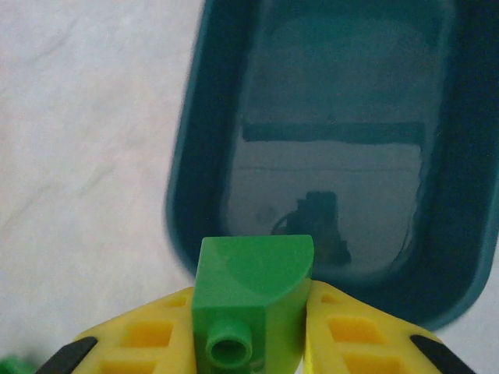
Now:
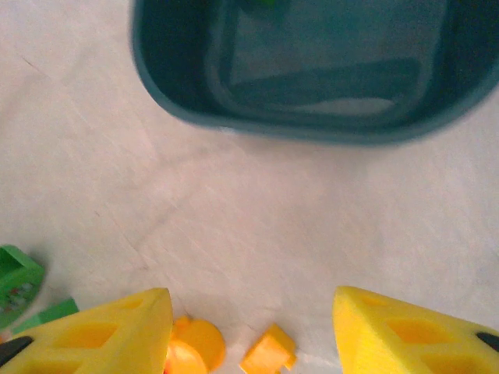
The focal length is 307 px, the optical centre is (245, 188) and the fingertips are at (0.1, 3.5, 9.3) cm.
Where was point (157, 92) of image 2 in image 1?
[174, 236]
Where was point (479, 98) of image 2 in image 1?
[464, 310]
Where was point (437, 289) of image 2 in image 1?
out of view
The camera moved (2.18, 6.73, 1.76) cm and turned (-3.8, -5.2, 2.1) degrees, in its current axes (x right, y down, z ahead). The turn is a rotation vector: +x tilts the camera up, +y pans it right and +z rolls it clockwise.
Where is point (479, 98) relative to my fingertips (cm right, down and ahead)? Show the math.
Same point in image 1: (464, 310)
Lens distortion: small
Corrected for the turn = (464, 310) rotated by (3.8, 5.2, -2.1) degrees = (507, 286)
Shift in y = 286 - 98 = 188 px
Pixels from centre = 286 - 188 = 98 px
Depth = (focal length * move down - pixels from centre * move ahead) / shift = (307 * 6.73 - 98 * 1.76) / 188 = (2066.11 - 172.48) / 188 = 1893.63 / 188 = 10.1 cm
Right of the camera = (x - centre x) * depth / focal length = (479 - 245) * 10.1 / 307 = 7.7 cm
Down from the camera = (y - centre y) * depth / focal length = (98 - 188) * 10.1 / 307 = -3.0 cm
Offset = (right, down, depth) - fingertips = (7.7, -3.0, 10.1) - (0.1, 3.5, 9.3) = (7.6, -6.5, 0.8) cm
Between the fingers? no
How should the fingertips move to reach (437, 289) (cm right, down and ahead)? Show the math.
Same point in image 1: out of view, so can't triangulate
Depth: about 17.3 cm
Right of the camera = (x - centre x) * depth / focal length = (437 - 245) * 17.3 / 307 = 10.8 cm
Down from the camera = (y - centre y) * depth / focal length = (289 - 188) * 17.3 / 307 = 5.7 cm
Offset = (right, down, depth) - fingertips = (10.8, 5.7, 17.3) - (0.1, 3.5, 9.3) = (10.7, 2.2, 8.0) cm
Between the fingers? no
